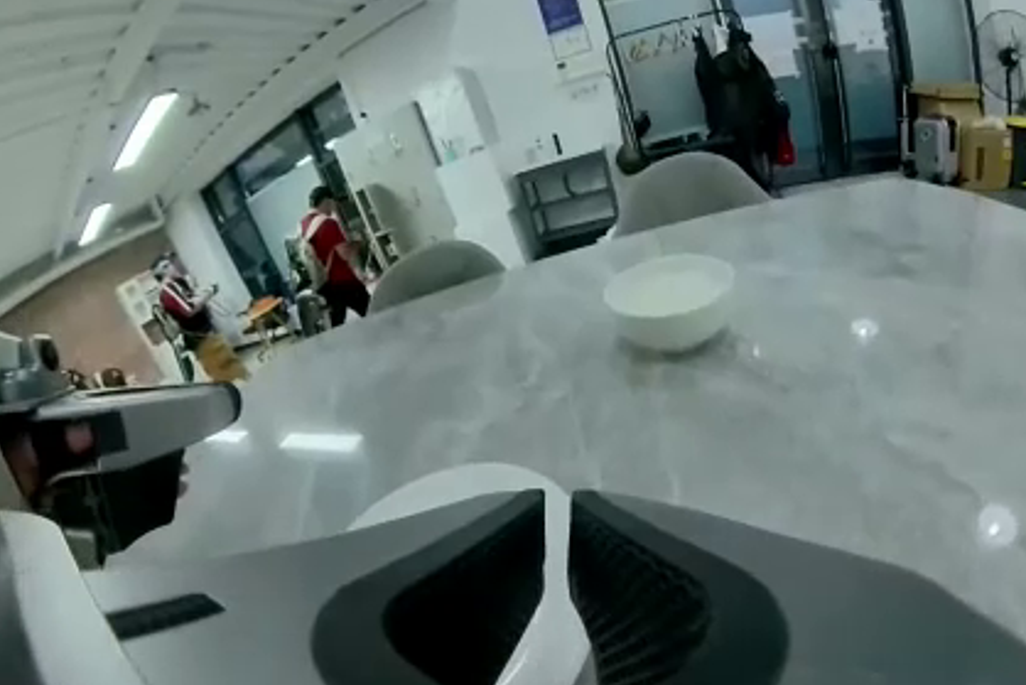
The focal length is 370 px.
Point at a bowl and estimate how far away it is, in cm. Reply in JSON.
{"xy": [668, 300], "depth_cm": 26.1}
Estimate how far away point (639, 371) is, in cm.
27.2
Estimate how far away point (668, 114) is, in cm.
275.2
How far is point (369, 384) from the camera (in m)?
0.38
